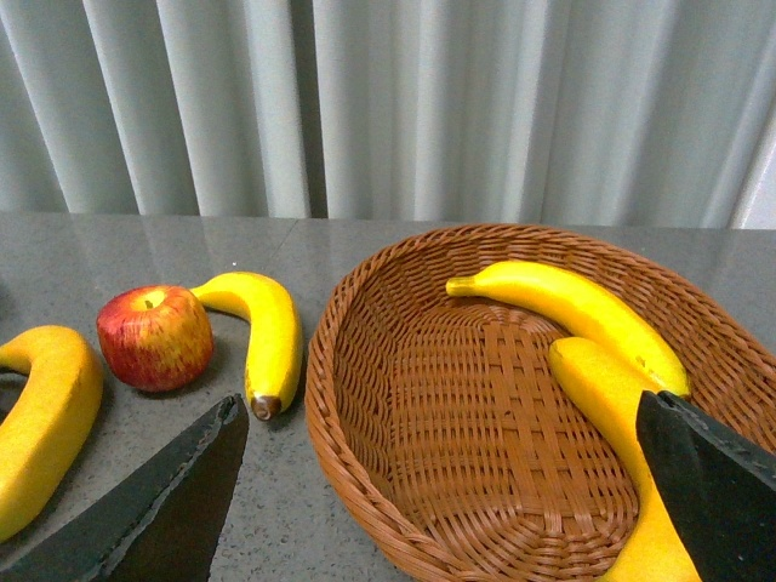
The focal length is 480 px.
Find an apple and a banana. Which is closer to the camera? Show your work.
Apple: at (154, 334), depth: about 31.2 cm
Banana: at (44, 431), depth: about 26.3 cm
Comparison: 26.3 < 31.2
Closer to the camera: banana
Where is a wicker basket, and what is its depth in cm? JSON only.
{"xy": [451, 443], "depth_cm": 28.4}
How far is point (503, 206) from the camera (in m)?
0.64
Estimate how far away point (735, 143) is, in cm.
56.8
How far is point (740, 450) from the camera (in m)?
0.08
